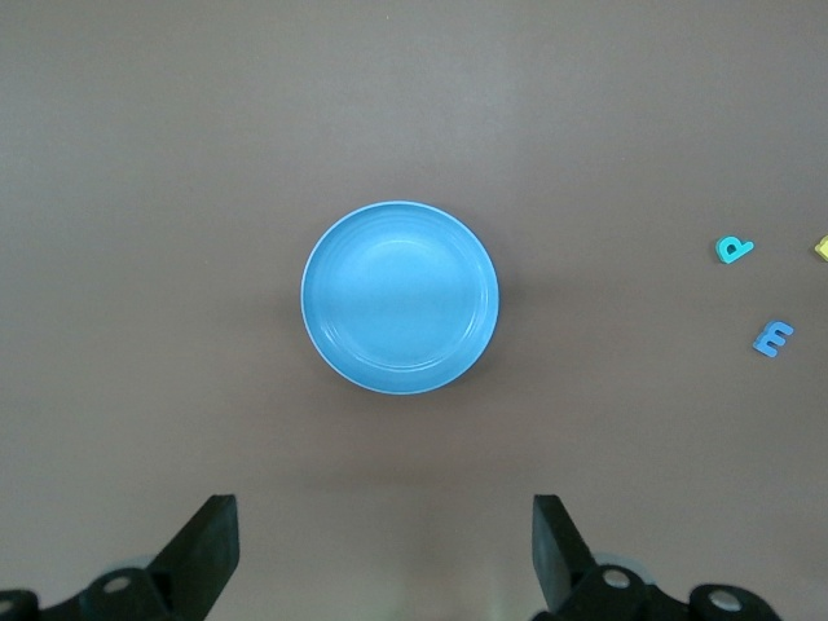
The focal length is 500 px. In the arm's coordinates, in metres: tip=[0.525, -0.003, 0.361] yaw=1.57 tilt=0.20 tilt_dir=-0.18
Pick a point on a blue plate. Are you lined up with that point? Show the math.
Blue plate: at (397, 281)
Where the gripper would land: (420, 278)
Gap right in the picture ≈ -0.023 m
Gap up in the picture ≈ -0.002 m
Picture right, in the arm's axes = (cos(yaw), sin(yaw)) = (cos(1.57), sin(1.57)) = (0.001, 1.000)
Picture up, in the arm's axes = (-sin(yaw), cos(yaw)) = (-1.000, 0.001)
Move = gap right × picture right + gap up × picture up = -0.023 × (0.001, 1.000) + (-0.002) × (-1.000, 0.001) = (0.002, -0.023) m
Target = tip + move = (0.525, -0.003) + (0.002, -0.023) = (0.527, -0.026) m
Distance to move = √(0.002² + (-0.023)²) = 0.023 m
Lined up (within 0.02 m)? 0.023 ≥ 0.02, so no
